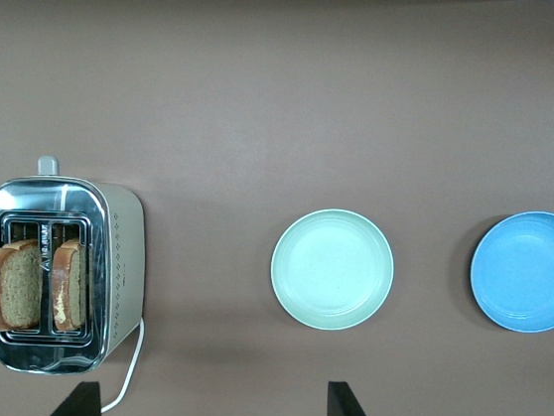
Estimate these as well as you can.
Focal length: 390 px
Q1. Can you estimate how wide the mint-green plate near column 332, row 260 actually is (m)?
A1. About 0.198 m

Q2. For my depth test, please say which of the mint-green plate near column 332, row 260 and the bread slice near column 12, row 272 is the farther object.
A2. The mint-green plate

